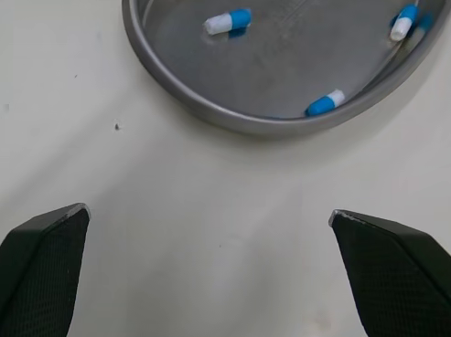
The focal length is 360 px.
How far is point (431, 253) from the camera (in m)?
0.069
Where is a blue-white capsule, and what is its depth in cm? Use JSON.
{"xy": [238, 18], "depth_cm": 16.3}
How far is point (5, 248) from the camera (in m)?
0.067
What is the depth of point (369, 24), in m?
0.173
